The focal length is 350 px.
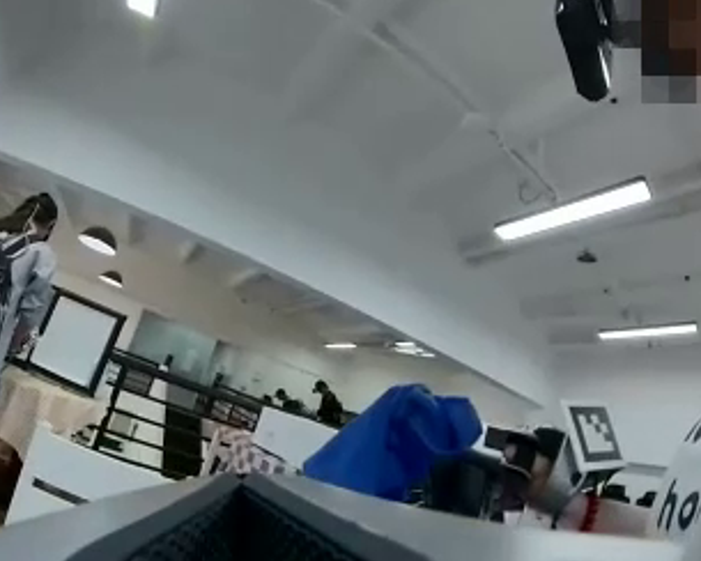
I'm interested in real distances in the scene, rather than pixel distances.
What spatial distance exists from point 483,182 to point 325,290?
6.602 ft

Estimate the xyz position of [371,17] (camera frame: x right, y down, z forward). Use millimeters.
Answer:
(263, -1958, 2350)

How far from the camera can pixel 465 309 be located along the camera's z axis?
14.769ft

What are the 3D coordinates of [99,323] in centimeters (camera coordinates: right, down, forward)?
(-121.9, 20.4, 139.6)

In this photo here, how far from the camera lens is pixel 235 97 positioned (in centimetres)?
310.8

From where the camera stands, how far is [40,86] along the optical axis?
6.489ft

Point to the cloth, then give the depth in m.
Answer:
(401, 433), 0.267 m

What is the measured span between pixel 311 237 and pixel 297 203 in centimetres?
36.0

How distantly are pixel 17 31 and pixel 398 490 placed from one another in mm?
3583

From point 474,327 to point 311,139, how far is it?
3.036 metres

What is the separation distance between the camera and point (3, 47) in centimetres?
150.9

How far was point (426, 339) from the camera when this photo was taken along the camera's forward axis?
399.6 centimetres

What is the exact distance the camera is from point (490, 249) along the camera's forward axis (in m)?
4.291

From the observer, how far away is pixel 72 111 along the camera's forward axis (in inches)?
84.47

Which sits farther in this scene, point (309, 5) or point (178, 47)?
point (178, 47)

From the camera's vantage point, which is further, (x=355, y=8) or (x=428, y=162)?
(x=428, y=162)

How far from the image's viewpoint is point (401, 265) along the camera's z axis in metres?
3.963

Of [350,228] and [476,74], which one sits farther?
[350,228]
